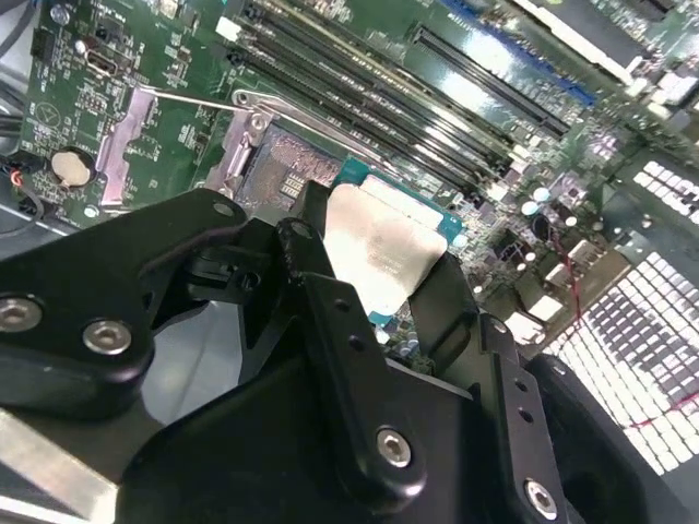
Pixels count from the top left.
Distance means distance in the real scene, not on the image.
Find the distance between point column 23, row 295 and point column 244, row 159.
0.176 meters
Quick one: point column 137, row 364 nearer the lens than point column 536, row 349?
Yes
How far away does point column 188, row 37 sit from the point where this was shot?
0.202 meters
How far off is point column 500, row 259 from whoever took this picture?
0.254 meters
Estimate how far point column 188, row 37 lies from point column 500, row 259 in the physical scene.
0.202 meters
